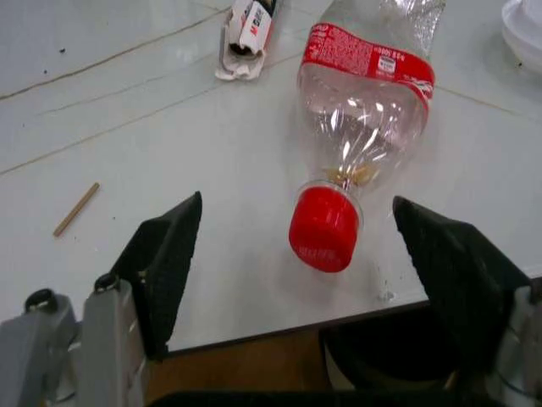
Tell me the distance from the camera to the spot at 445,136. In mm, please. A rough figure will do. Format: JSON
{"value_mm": 177}
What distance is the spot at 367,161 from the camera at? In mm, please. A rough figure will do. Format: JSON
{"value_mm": 166}
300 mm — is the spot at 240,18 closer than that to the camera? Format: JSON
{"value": true}
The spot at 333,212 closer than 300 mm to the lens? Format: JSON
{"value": true}
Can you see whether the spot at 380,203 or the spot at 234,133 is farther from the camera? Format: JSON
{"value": "spot at 234,133"}
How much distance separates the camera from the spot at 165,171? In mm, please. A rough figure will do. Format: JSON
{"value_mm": 185}
